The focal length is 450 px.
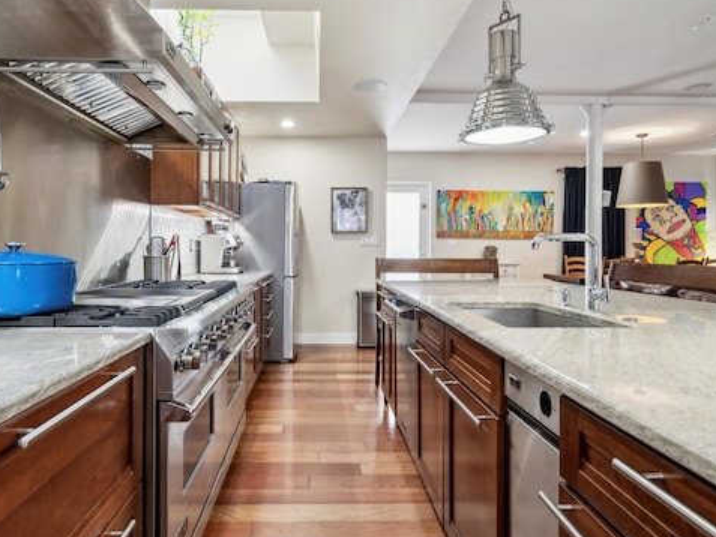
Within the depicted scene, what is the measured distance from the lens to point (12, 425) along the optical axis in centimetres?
63

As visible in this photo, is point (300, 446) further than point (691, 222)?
No

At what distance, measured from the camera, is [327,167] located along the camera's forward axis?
5.17m

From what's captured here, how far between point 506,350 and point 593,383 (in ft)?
0.90

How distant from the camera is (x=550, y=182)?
7304 mm

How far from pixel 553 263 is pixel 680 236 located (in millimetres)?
2050

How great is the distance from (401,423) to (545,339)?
1515 millimetres

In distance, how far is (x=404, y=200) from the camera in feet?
23.8

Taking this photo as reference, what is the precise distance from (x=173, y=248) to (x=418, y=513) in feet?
6.63

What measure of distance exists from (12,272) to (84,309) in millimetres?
282

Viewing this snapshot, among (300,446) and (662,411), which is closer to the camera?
(662,411)

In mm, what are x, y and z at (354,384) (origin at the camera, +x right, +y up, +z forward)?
(-35, -915, 3618)

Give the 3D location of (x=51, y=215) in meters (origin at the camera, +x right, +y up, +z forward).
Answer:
(-1.20, 0.21, 1.67)

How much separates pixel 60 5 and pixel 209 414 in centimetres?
138

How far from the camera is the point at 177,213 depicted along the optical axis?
318 centimetres

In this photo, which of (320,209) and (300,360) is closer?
(300,360)

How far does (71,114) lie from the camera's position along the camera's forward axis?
5.67 ft

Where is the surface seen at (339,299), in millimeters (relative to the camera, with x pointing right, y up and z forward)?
(-224, -349, 5244)

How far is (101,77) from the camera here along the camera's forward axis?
4.86ft

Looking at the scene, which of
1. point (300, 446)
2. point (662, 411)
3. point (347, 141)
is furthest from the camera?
point (347, 141)

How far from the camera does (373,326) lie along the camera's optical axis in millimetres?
4972

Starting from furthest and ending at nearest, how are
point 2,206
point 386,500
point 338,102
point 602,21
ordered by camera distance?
point 338,102, point 602,21, point 386,500, point 2,206

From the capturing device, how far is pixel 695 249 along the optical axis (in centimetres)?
761
